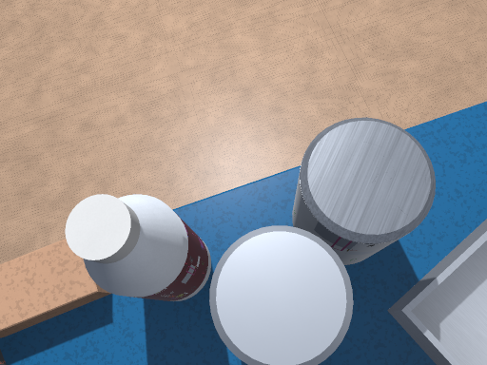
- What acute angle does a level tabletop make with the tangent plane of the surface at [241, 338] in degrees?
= 0
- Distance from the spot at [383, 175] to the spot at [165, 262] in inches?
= 5.0
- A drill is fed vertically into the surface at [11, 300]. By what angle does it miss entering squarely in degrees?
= 0
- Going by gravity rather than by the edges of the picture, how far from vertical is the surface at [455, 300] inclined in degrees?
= 90
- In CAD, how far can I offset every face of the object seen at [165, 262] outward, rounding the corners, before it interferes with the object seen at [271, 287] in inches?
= 0.8
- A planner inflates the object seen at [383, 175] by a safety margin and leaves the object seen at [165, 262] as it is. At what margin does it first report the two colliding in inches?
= 2.7
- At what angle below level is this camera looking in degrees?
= 72
